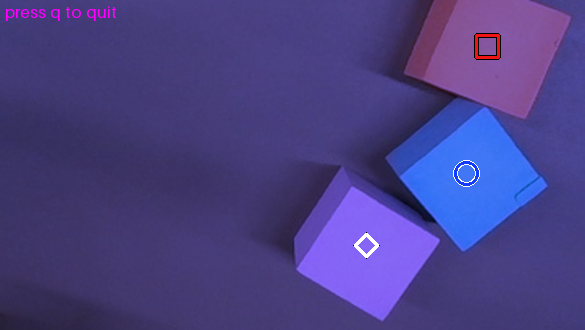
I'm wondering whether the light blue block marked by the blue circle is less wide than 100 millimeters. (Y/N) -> Y
